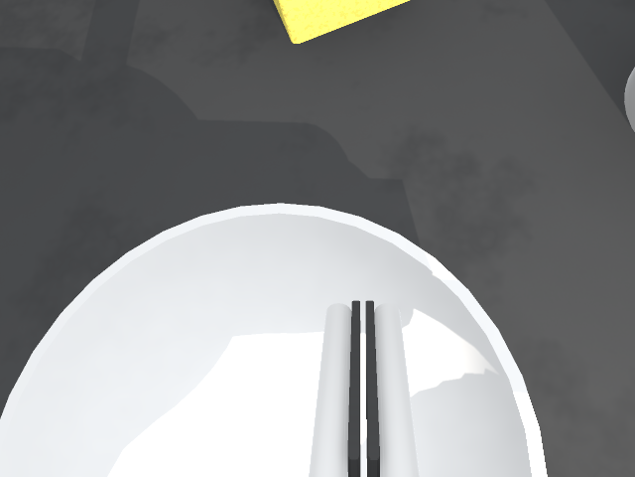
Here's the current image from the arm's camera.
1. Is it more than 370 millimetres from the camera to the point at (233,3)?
no
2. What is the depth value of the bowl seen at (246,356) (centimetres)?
Depth: 16.2 centimetres.
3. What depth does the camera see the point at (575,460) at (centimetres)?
The point at (575,460) sits about 13.7 centimetres away.
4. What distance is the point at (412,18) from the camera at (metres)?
Roughly 0.210 metres.
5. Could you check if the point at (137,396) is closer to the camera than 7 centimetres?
no
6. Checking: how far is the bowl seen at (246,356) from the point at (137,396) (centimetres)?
About 3.4 centimetres, straight-line.
